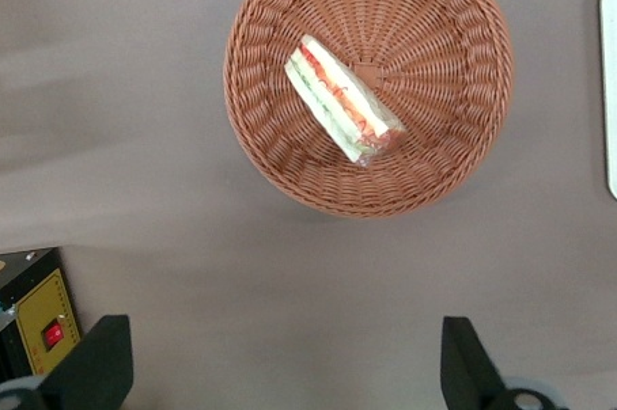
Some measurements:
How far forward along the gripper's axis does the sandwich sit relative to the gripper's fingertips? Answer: 342 mm
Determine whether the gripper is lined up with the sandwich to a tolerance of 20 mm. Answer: no
